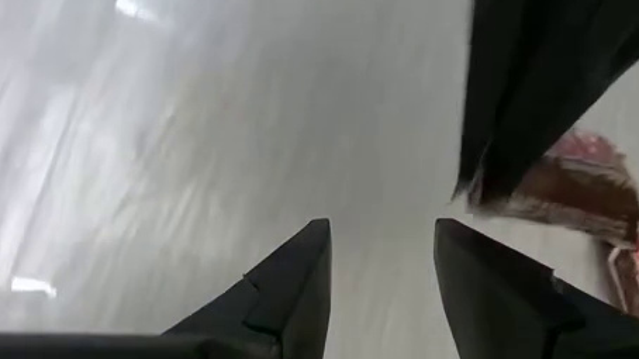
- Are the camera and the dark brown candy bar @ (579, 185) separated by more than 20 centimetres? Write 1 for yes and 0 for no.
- 0
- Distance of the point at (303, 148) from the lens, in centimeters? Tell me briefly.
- Along the camera's viewing axis, the point at (303, 148) is 21.4 centimetres out.
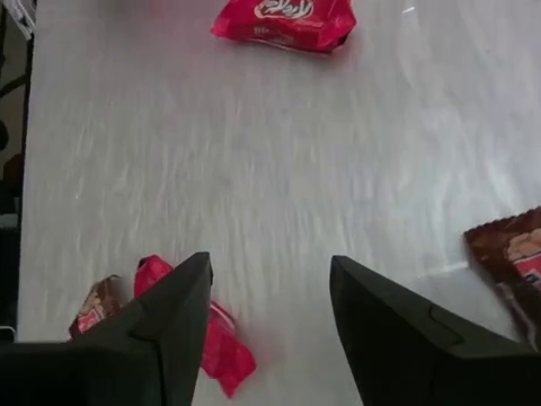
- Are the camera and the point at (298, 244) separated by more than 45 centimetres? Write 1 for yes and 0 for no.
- 0
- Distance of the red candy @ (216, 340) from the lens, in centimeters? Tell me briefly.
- Along the camera's viewing axis, the red candy @ (216, 340) is 17.3 centimetres out.
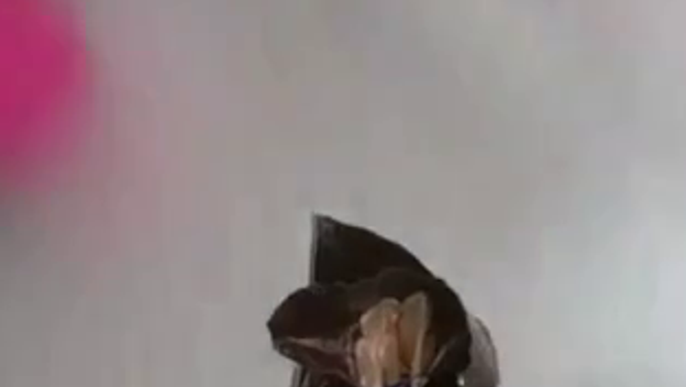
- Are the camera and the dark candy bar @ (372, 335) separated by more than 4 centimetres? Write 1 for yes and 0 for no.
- 1
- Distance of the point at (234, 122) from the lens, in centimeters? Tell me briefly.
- Along the camera's viewing axis, the point at (234, 122) is 32.8 centimetres out.
